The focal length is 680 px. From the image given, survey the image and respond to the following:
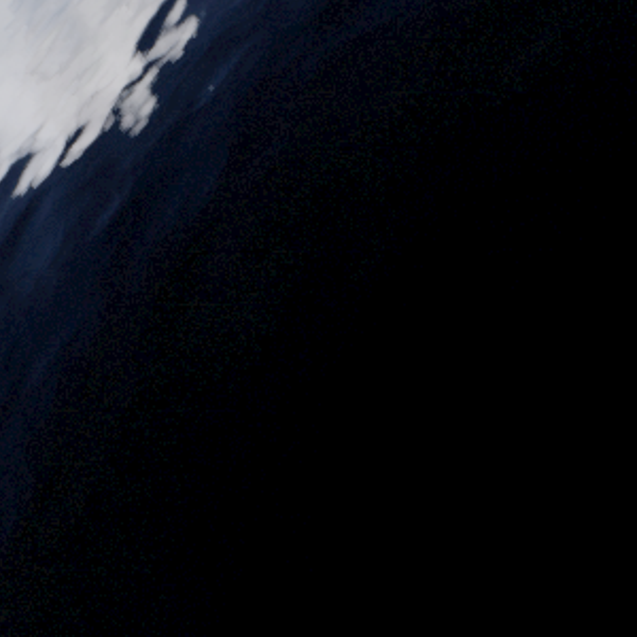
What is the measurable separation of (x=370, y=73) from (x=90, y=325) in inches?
791

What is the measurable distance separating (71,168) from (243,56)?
15672 millimetres

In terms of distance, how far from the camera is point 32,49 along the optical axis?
214 feet

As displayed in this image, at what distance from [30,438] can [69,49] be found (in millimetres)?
41459

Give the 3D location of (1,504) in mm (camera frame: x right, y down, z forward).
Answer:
(-15843, 9103, 33444)

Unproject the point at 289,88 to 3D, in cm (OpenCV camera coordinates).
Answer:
(-163, -1304, 3704)

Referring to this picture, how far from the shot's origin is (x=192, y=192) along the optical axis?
122 ft

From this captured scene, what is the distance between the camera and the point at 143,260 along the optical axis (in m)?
36.7

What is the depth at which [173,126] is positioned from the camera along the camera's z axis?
4187 centimetres

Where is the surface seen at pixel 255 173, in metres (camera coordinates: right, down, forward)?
(-3.36, -7.74, 35.06)

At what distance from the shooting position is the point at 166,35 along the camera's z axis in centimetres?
4911

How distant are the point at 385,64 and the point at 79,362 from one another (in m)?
22.1

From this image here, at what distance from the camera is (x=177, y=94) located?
143ft

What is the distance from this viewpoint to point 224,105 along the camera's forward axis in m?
39.8

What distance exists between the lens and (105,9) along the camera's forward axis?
5934cm

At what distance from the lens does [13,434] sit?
116ft
